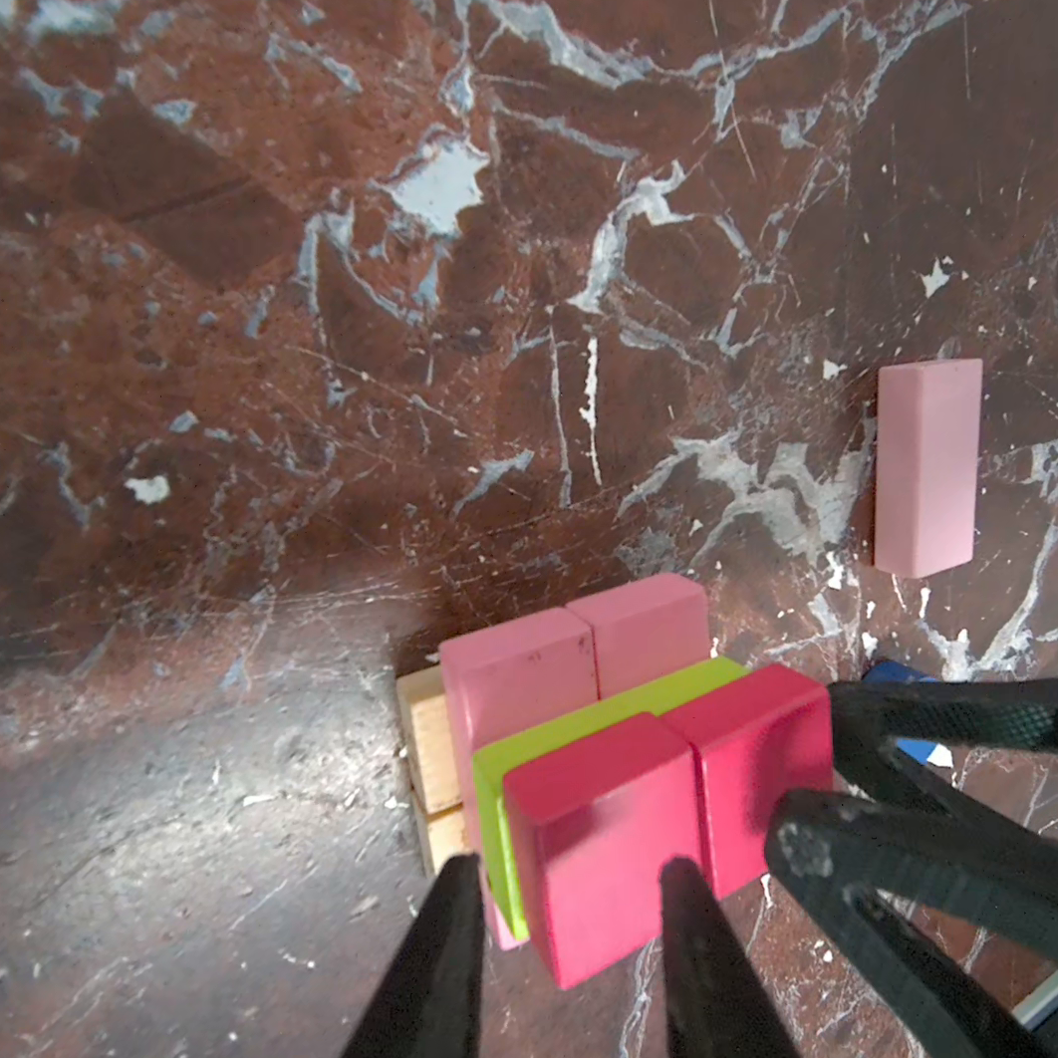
Which way, left or right, should the view swing so the shot moves off the lime-green bar at 661,695 and onto the pink bar at 933,392?

Right.

Suppose you tipped the photo onto its side so its top edge faced right. Which of the red cube at 754,728 or the pink bar at 933,392 would sit nearer the right edge?

The pink bar.

In the camera view, does sliding the pink bar at 933,392 toward the lime-green bar at 661,695 mean moving it left or right?

Left.

Suppose the picture is shown in a mirror. Does the red cube at 754,728 then appear on the left?

Yes.

